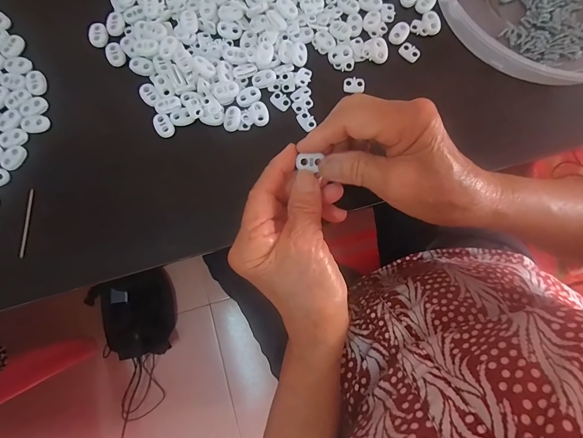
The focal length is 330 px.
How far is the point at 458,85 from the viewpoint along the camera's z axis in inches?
11.43

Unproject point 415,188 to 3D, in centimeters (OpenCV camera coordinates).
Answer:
(7.5, -1.8, 19.0)

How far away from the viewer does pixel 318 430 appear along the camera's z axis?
0.238m

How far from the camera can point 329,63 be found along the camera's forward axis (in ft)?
0.953

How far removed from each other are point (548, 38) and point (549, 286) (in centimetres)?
23.7

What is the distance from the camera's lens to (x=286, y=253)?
202 mm

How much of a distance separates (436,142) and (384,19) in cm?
18.4

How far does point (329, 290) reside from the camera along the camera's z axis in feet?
0.670

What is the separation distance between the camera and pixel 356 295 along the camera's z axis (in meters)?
0.399

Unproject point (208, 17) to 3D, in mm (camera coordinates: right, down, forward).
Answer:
(-76, -186, 292)

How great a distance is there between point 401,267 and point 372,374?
17.0 centimetres

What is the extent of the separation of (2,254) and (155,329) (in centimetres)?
75.3

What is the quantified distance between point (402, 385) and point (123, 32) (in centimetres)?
38.9

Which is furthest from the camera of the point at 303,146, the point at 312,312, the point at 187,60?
the point at 187,60

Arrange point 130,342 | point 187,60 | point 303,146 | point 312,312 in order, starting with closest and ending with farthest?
point 312,312, point 303,146, point 187,60, point 130,342

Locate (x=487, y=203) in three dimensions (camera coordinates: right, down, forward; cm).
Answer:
(12.1, -1.0, 19.4)

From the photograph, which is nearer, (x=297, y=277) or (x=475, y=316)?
(x=297, y=277)

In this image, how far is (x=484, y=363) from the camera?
214mm

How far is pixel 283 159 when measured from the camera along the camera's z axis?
22.5 cm

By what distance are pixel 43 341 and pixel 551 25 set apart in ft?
3.874

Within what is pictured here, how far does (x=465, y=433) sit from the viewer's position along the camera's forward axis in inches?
7.49

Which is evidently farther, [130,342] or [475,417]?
[130,342]

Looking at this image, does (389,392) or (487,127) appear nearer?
(389,392)
